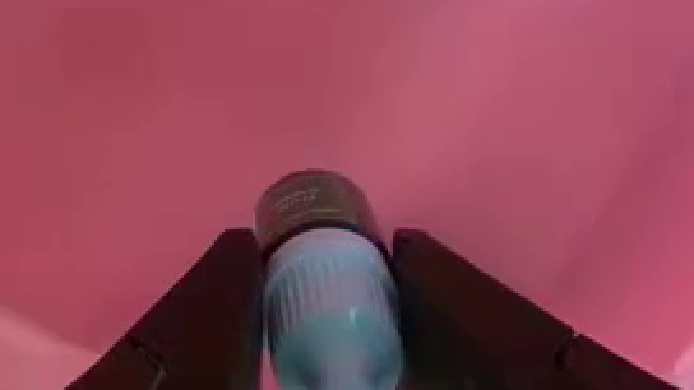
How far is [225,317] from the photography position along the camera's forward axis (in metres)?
0.079

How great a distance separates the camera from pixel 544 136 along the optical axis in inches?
6.38

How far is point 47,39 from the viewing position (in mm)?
133

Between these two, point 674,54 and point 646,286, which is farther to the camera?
point 646,286

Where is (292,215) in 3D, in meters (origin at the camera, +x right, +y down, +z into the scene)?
(-0.008, 0.003, 0.111)

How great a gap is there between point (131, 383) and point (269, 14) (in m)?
0.087

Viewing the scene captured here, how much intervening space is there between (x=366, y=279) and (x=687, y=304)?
116 mm

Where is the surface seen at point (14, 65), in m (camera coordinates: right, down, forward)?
(-0.056, -0.022, 0.133)

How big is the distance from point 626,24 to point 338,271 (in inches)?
3.55

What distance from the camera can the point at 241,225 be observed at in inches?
6.08

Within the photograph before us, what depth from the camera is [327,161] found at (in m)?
0.154

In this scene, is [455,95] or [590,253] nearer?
[455,95]

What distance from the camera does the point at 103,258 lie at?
0.495ft

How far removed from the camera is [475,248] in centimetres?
16.8

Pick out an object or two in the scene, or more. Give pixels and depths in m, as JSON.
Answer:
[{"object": "tiny bottle", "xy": [325, 319], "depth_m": 0.091}]

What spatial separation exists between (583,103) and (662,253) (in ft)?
0.131

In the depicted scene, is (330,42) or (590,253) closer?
(330,42)

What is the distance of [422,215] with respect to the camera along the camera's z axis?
0.163m
